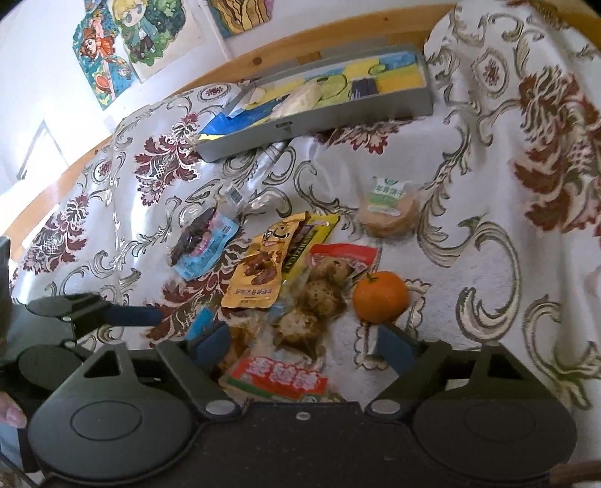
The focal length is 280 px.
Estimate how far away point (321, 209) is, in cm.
29.2
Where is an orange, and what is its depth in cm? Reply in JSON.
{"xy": [380, 297], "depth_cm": 17.0}
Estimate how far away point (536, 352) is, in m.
0.108
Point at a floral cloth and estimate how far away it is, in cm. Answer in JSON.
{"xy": [502, 258], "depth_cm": 13.6}
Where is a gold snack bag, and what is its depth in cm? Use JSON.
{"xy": [255, 283], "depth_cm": 23.4}
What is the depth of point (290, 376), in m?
0.162
